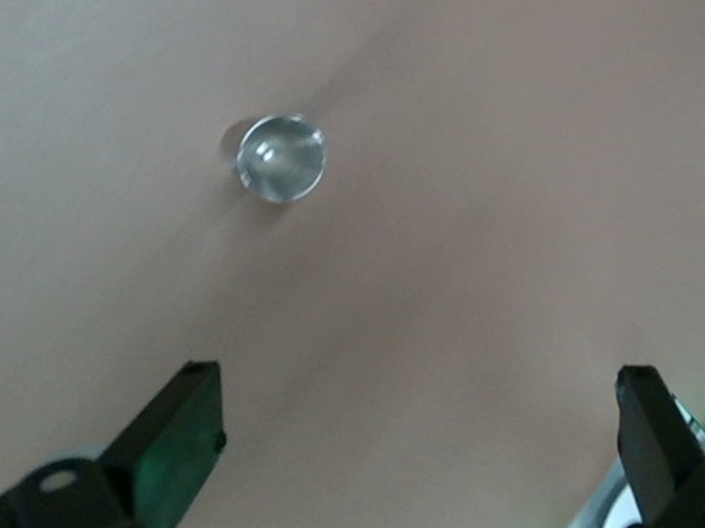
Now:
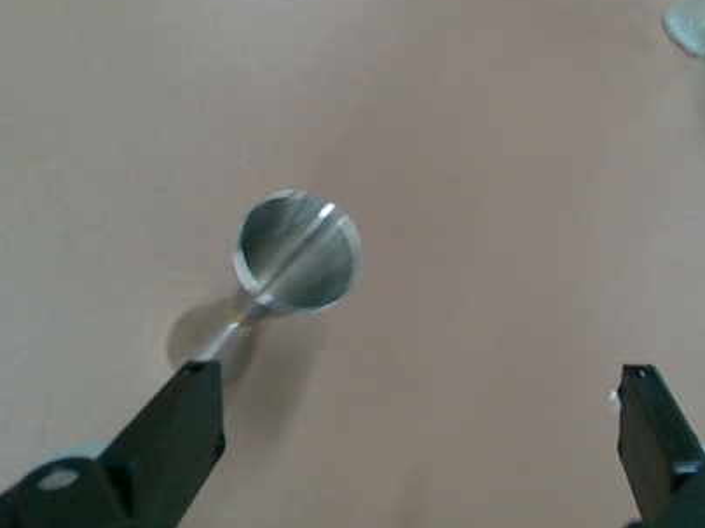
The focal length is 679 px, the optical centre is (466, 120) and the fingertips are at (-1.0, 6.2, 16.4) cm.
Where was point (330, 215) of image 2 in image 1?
[317, 142]
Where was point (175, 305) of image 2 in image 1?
[227, 118]
